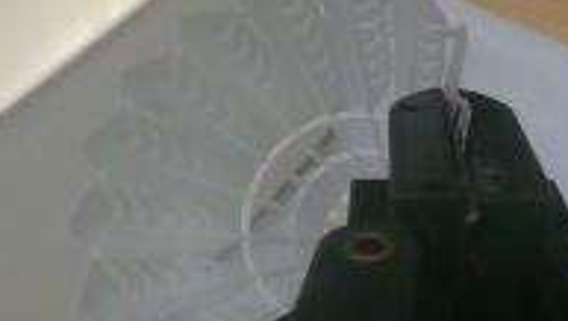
Q1. Given 40 millimetres, is point x=445, y=257 nearer the camera than that?
a) No
b) Yes
A1. a

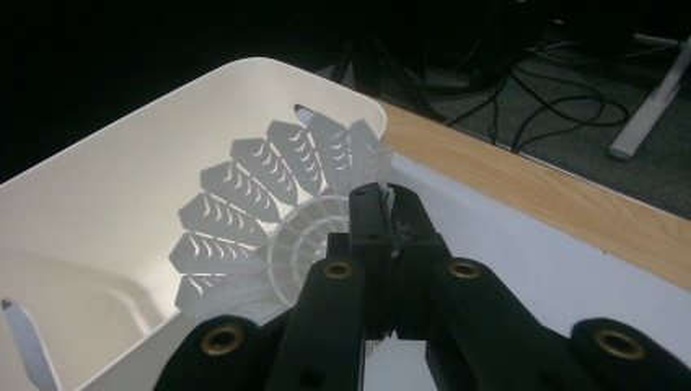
Q2. Given 400 millimetres, is the bin wall located at x=106, y=188 nearer the camera than that?
a) No
b) Yes
A2. b

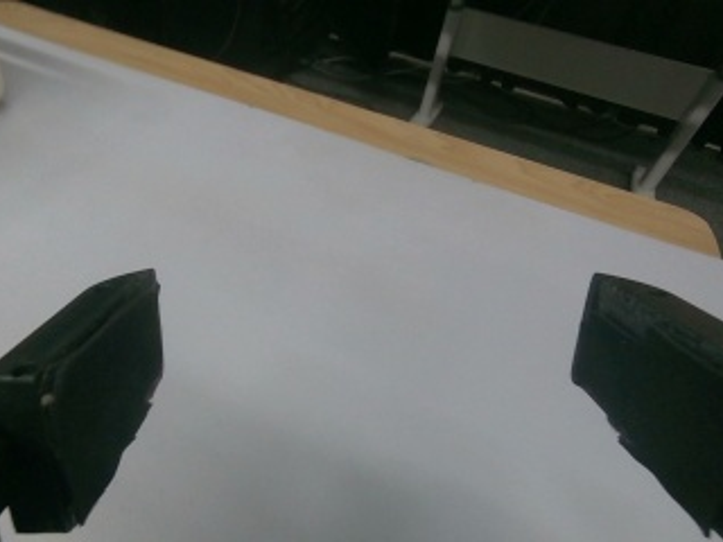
Q3. Given 600 millimetres, is the bare white table located at x=315, y=260 nearer the camera than that?
a) No
b) Yes
A3. b

